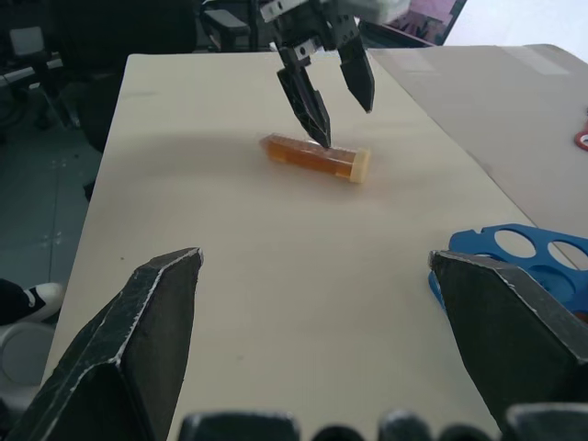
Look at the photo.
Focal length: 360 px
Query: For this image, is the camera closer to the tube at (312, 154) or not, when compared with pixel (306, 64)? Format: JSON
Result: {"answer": false}
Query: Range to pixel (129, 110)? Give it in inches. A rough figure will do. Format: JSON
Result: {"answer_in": 17}
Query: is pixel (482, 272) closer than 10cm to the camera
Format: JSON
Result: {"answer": true}
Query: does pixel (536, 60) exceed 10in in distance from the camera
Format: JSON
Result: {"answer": true}
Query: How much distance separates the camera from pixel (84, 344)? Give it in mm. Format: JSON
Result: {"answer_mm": 59}
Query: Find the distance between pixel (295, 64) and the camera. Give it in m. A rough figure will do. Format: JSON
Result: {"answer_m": 0.28}
